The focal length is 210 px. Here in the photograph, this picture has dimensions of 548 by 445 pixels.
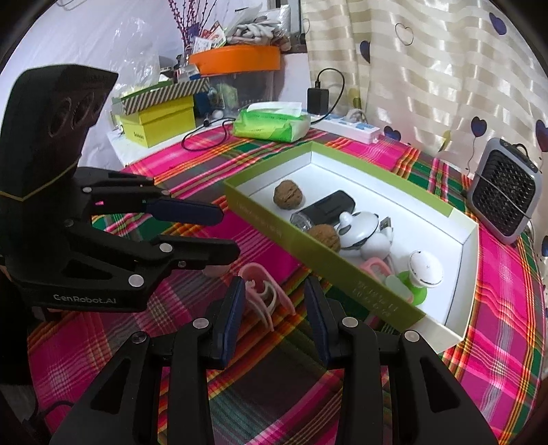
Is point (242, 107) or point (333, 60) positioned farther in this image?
point (242, 107)

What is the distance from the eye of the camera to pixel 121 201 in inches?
4.80

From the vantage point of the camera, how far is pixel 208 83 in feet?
1.363

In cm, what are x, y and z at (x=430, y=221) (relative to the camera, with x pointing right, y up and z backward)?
(18.3, 1.0, -19.4)

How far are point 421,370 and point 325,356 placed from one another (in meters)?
0.038

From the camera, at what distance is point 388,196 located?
225 millimetres

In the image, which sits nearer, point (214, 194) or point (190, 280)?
point (190, 280)

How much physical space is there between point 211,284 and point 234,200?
0.276ft

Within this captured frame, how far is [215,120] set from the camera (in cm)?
51.6

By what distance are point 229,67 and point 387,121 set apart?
407 millimetres

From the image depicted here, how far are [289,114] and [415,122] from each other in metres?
0.288

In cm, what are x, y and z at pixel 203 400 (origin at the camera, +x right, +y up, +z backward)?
(-2.0, -5.0, -4.4)

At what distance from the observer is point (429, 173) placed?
298 mm

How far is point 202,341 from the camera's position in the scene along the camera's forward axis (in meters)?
0.071

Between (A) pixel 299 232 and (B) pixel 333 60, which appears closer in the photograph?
(A) pixel 299 232

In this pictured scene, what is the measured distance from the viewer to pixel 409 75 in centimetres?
27.7

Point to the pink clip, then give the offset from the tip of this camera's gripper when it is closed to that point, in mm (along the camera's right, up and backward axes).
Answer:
(264, 291), offset (-7, -6, -12)

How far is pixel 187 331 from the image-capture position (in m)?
0.072
